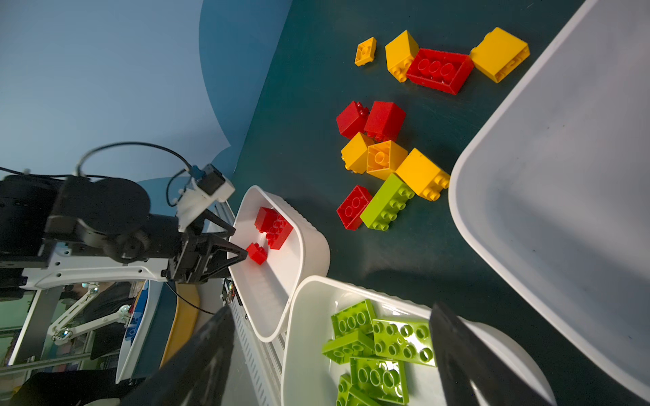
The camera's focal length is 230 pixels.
Prompt: To make the yellow brick at pixel (403,48) bump the yellow lego at pixel (502,51) by a sideways shove, should the shove go leftward or rightward, as the camera sees it?
A: leftward
B: rightward
Response: B: rightward

Prompt: Passing an item from the spot of the yellow brick at pixel (403,48) to the spot of the yellow lego at pixel (502,51), which image direction does it move: left or right?
A: right
B: left
Response: A: right

